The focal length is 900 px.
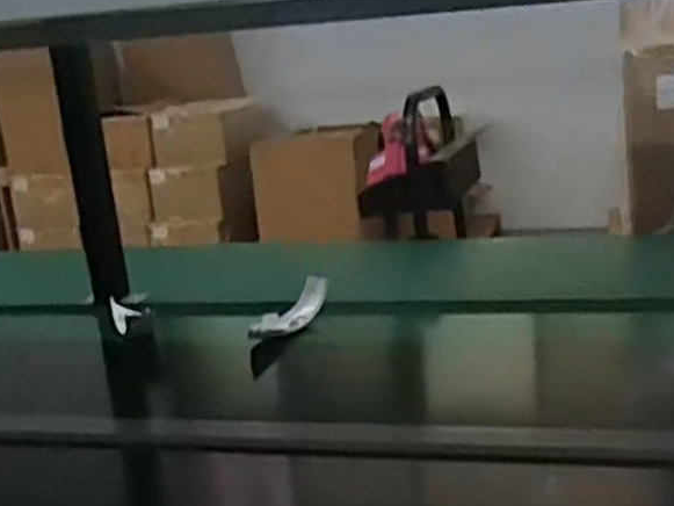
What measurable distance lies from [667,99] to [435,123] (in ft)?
2.16

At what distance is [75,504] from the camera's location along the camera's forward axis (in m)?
1.52

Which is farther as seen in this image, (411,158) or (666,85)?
(411,158)

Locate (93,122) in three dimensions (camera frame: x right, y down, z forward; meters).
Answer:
(-0.371, -0.199, 1.401)

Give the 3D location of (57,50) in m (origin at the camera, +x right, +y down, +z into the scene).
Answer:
(-0.409, -0.296, 1.352)

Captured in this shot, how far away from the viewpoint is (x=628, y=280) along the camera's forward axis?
180.6cm

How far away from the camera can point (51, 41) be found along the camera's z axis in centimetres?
133.0

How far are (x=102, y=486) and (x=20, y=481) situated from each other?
5.09 inches

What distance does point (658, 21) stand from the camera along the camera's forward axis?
2.03m

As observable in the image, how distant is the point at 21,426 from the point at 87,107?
510mm

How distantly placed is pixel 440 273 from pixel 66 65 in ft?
3.45

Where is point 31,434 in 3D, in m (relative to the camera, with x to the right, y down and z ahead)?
(-0.479, 0.286, 1.439)

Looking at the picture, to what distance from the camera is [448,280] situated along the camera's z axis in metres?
2.10

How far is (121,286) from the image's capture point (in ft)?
4.83

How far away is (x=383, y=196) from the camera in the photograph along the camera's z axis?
6.251ft

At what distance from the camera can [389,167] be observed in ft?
6.21

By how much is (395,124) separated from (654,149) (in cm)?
61.2

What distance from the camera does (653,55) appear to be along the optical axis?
1637 mm
